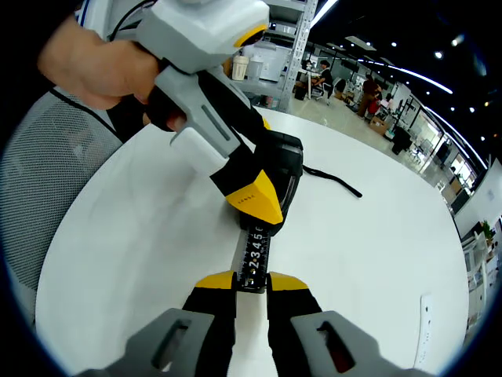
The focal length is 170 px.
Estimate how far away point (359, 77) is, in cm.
347.9
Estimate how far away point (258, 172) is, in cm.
11.3
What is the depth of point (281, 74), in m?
0.88
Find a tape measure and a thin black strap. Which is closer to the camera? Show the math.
Tape measure: pixel (252, 274), depth ≈ 11.6 cm
Thin black strap: pixel (318, 173), depth ≈ 25.1 cm
Depths: 11.6 < 25.1
Closer to the camera: tape measure
